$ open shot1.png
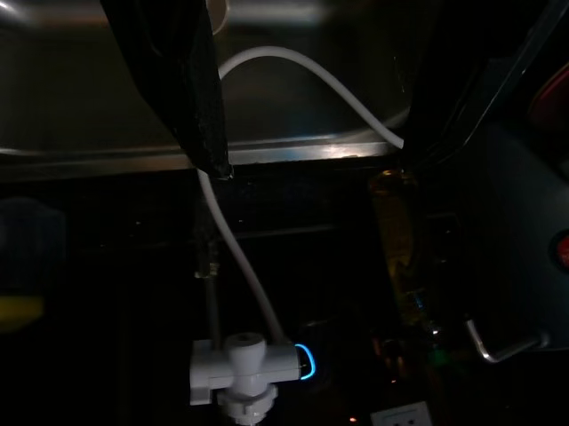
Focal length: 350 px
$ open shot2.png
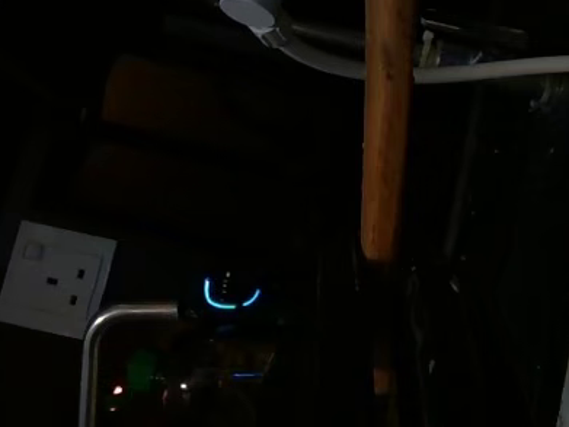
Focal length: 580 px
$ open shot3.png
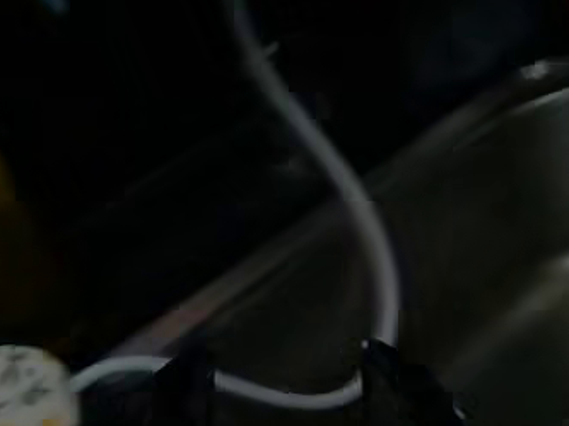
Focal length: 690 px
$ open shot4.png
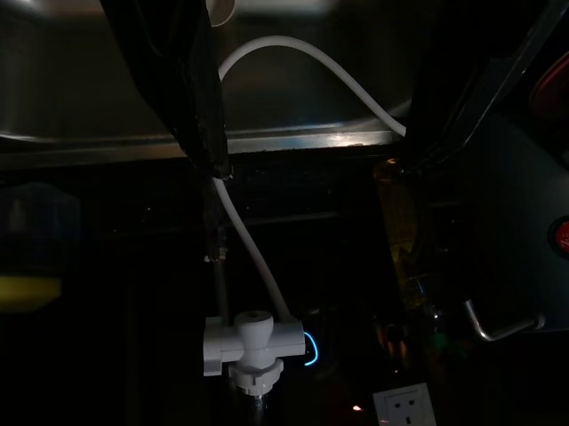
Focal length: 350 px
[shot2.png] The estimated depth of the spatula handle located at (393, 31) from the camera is 7.2cm.
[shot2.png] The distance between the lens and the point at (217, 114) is 49.3cm.
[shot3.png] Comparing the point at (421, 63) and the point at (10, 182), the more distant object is the point at (421, 63).
